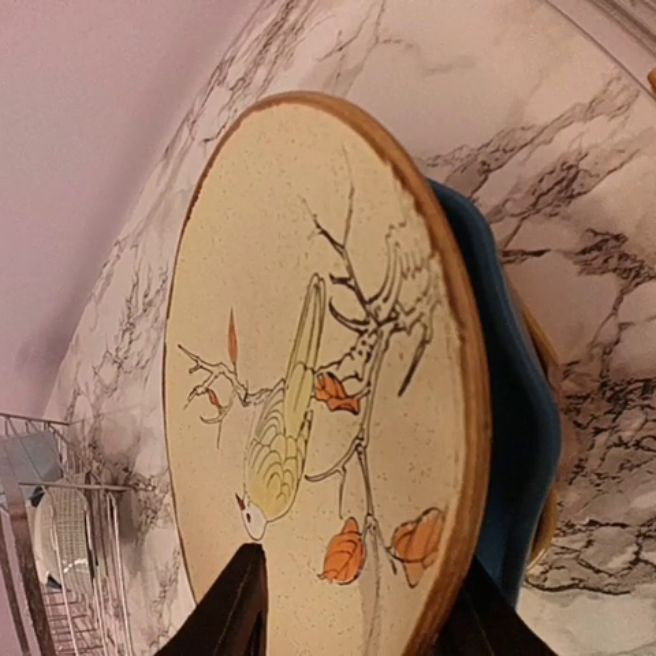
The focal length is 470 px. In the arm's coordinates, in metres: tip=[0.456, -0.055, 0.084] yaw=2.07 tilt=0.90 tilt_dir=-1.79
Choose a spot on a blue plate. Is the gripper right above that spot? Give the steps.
Blue plate: at (513, 410)
Going straight down, the gripper lands at: (494, 489)
Gap right in the image ≈ 0.029 m
Gap up in the image ≈ 0.033 m
Image right, in the arm's axes = (cos(yaw), sin(yaw)) = (cos(2.07), sin(2.07)) = (-0.479, 0.878)
Image up, in the arm's axes = (-sin(yaw), cos(yaw)) = (-0.878, -0.479)
Move = gap right × image right + gap up × image up = 0.029 × (-0.479, 0.878) + 0.033 × (-0.878, -0.479) = (-0.043, 0.010) m
Target = tip + move = (0.456, -0.055) + (-0.043, 0.010) = (0.413, -0.045) m
Distance to move = √((-0.043)² + 0.010²) = 0.044 m
Lined up (within 0.02 m)? 0.044 ≥ 0.02, so no
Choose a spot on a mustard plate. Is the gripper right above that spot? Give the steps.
Mustard plate: at (548, 530)
Going straight down, the gripper lands at: (494, 489)
Gap right in the image ≈ 0.028 m
Gap up in the image ≈ -0.004 m
Image right, in the arm's axes = (cos(yaw), sin(yaw)) = (cos(2.07), sin(2.07)) = (-0.479, 0.878)
Image up, in the arm's axes = (-sin(yaw), cos(yaw)) = (-0.878, -0.479)
Move = gap right × image right + gap up × image up = 0.028 × (-0.479, 0.878) + (-0.004) × (-0.878, -0.479) = (-0.010, 0.027) m
Target = tip + move = (0.456, -0.055) + (-0.010, 0.027) = (0.446, -0.028) m
Distance to move = √((-0.010)² + 0.027²) = 0.029 m
Lined up (within 0.02 m)? 0.029 ≥ 0.02, so no
